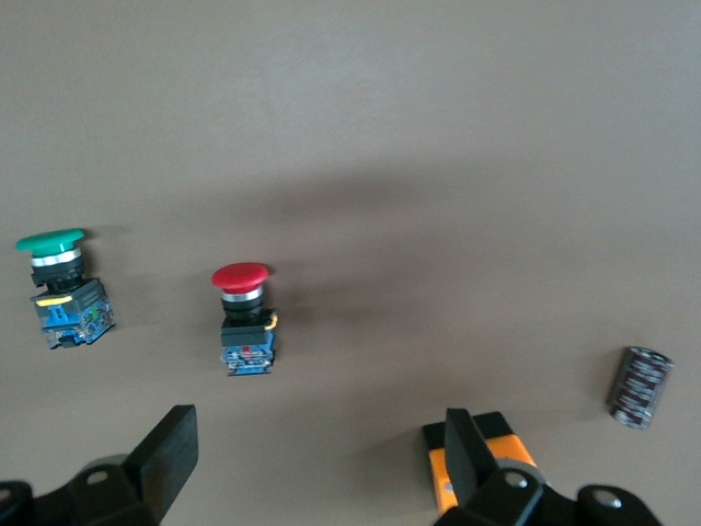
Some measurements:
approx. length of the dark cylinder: 0.066 m
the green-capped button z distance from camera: 0.284 m
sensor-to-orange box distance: 0.326 m
